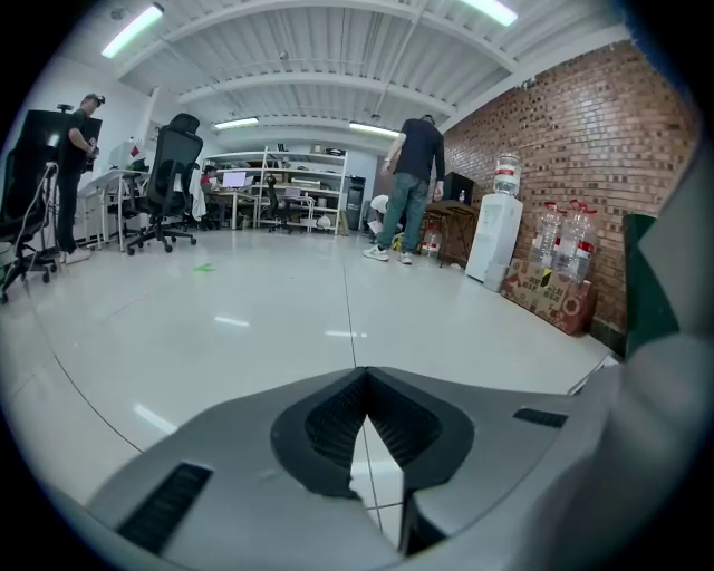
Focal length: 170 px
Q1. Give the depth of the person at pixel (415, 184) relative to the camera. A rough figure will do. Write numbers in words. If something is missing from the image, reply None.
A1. Five feet.

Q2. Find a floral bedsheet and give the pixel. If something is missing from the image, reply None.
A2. None

